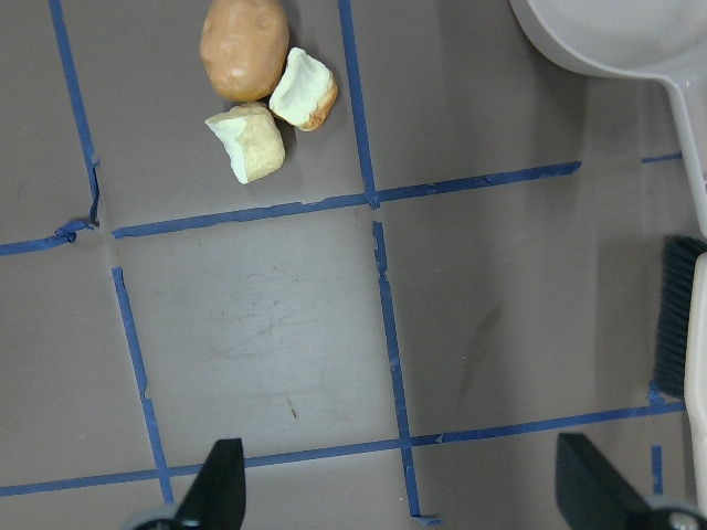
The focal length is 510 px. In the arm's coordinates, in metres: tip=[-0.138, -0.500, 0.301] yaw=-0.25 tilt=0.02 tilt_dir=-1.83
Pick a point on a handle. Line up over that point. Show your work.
Handle: pixel (688, 91)
Where the gripper would land: (372, 283)
Offset right in the picture: about 0.234 m
Offset up in the picture: about 0.152 m
Picture right, in the arm's axes = (cos(yaw), sin(yaw)) = (cos(-0.25), sin(-0.25)) = (0.969, -0.247)
Picture up, in the arm's axes = (-sin(yaw), cos(yaw)) = (0.247, 0.969)
Move = offset right * picture right + offset up * picture up = 0.234 * (0.969, -0.247) + 0.152 * (0.247, 0.969) = (0.264, 0.089) m
Target = tip + move = (-0.138, -0.500) + (0.264, 0.089) = (0.126, -0.411) m
Distance to move = sqrt(0.264^2 + 0.089^2) = 0.279 m
Lined up to begin with (within 0.02 m)? 0.279 >= 0.02, so no
